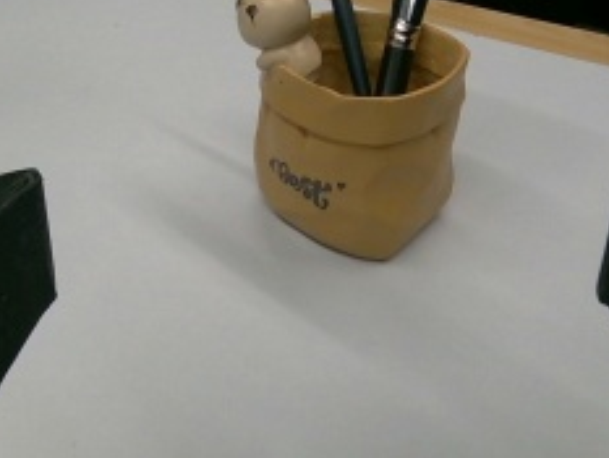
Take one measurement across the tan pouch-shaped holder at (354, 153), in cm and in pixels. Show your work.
Real span ≈ 7.6 cm
Opposite edges: (256, 124), (451, 149)
Span in pixels = √((451 - 256)² + (149 - 124)²) = 197 px
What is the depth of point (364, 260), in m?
0.232
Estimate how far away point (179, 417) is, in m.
0.182
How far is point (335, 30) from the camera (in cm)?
24.4
